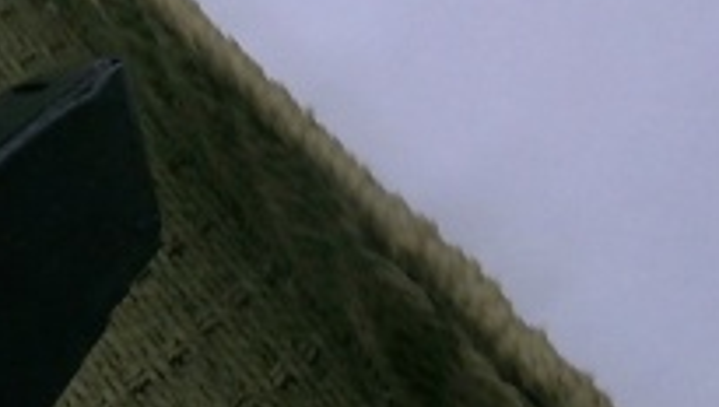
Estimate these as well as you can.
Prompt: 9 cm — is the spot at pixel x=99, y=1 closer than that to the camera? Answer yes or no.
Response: no

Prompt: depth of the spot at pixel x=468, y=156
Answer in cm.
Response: 25.6 cm

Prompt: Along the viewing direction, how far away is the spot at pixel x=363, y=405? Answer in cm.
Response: 21.3 cm

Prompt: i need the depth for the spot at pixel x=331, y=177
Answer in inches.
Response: 4.4 in

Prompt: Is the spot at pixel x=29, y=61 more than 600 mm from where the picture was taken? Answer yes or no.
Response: no

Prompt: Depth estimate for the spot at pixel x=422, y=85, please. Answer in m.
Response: 0.272 m

